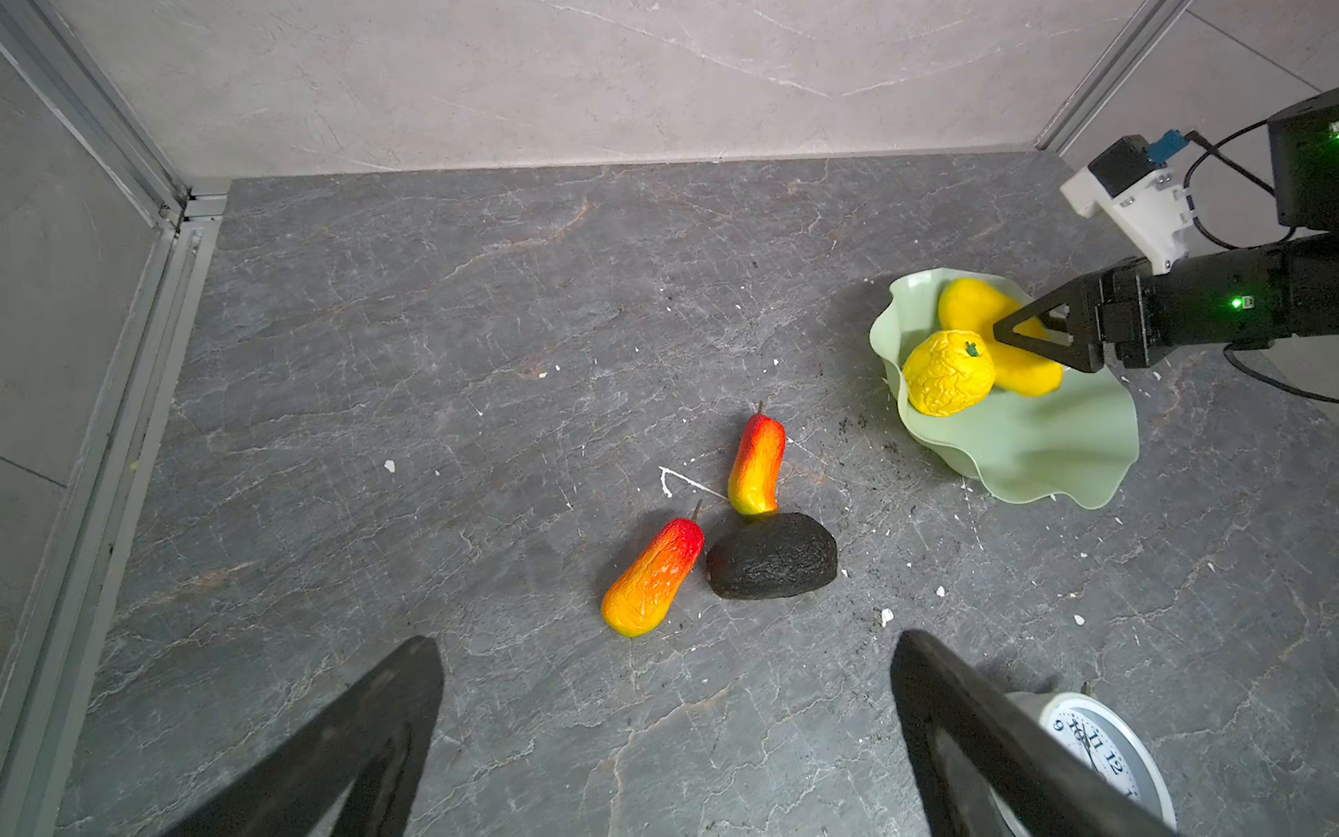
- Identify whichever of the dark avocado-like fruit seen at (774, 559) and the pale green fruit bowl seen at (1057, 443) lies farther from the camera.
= pale green fruit bowl
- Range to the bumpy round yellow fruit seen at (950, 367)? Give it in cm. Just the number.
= 39.4
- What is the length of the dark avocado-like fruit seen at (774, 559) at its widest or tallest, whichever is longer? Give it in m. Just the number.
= 0.087
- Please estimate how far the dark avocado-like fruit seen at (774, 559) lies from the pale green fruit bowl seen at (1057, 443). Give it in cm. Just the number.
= 30.0
